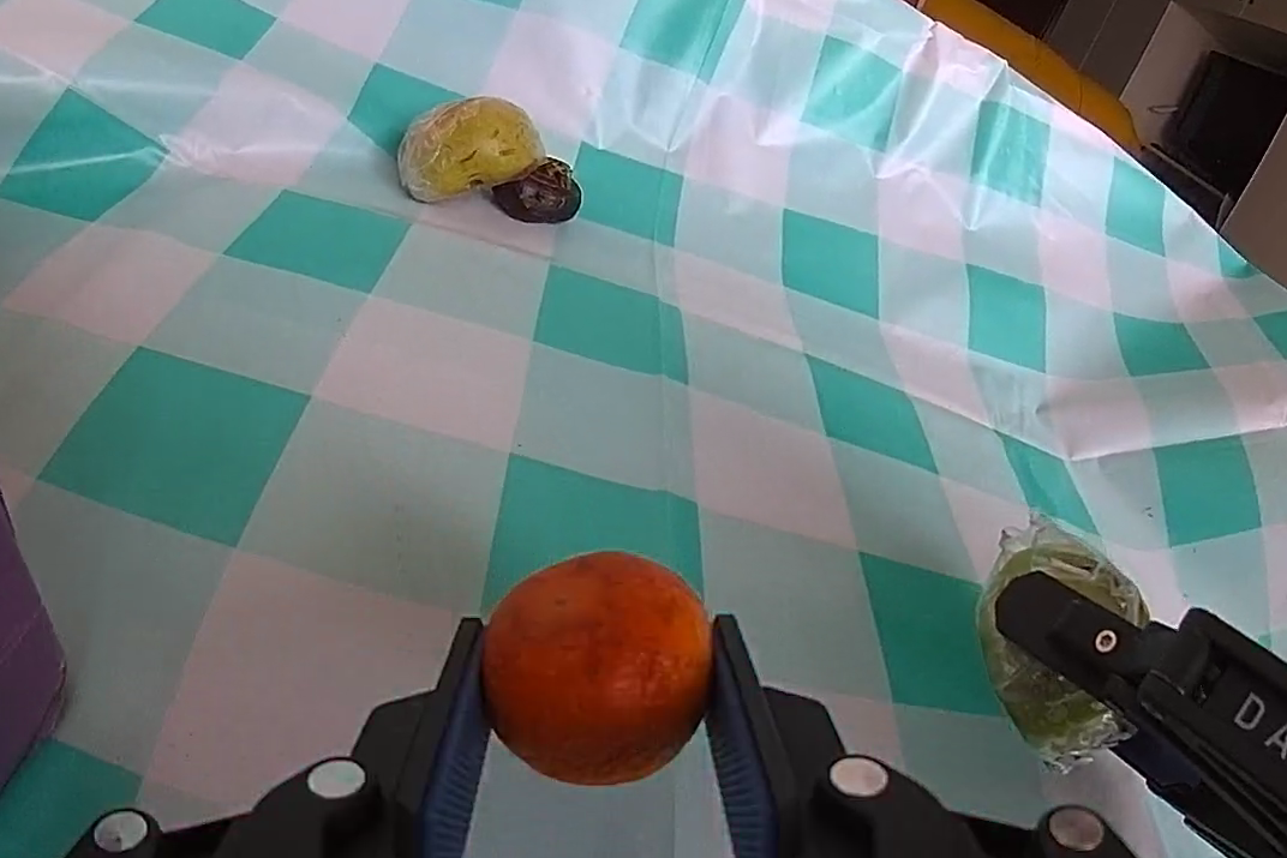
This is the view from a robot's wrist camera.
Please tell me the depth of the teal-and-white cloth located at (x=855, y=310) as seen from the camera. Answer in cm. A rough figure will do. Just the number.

36

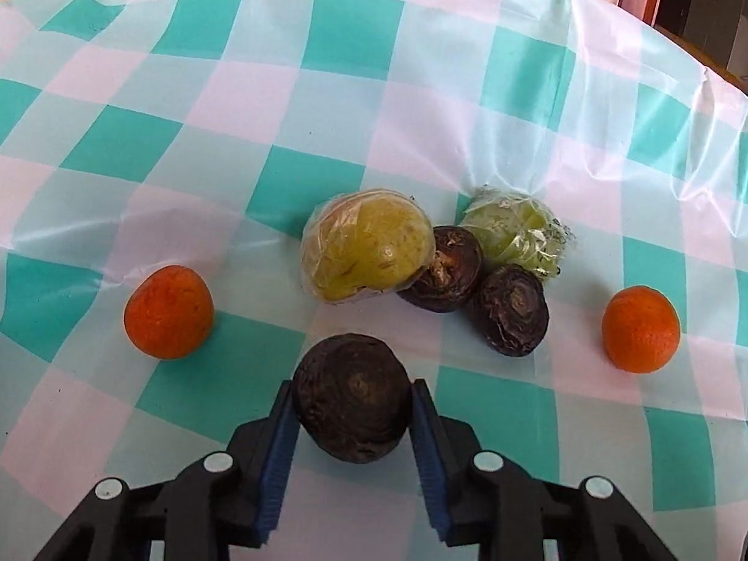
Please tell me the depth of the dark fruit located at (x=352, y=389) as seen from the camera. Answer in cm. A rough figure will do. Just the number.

11

